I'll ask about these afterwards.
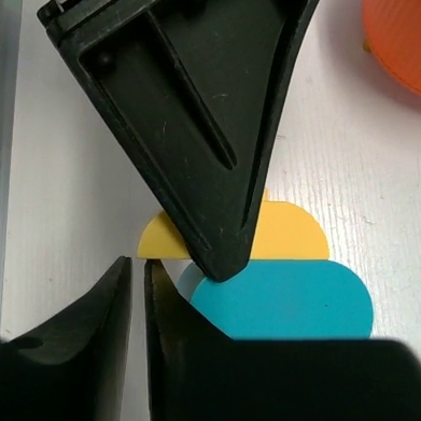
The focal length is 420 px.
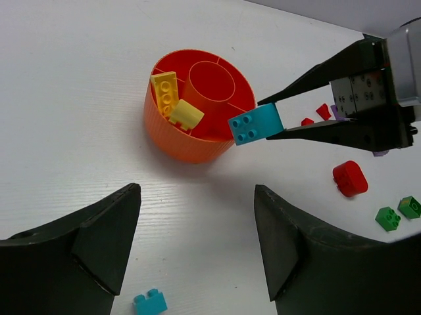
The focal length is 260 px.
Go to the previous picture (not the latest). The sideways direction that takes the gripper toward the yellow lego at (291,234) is right.
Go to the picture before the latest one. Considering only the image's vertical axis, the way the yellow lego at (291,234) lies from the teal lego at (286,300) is up.
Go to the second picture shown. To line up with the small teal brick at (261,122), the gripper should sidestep right.
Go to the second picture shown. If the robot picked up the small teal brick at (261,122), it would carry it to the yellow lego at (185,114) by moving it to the left in the frame.
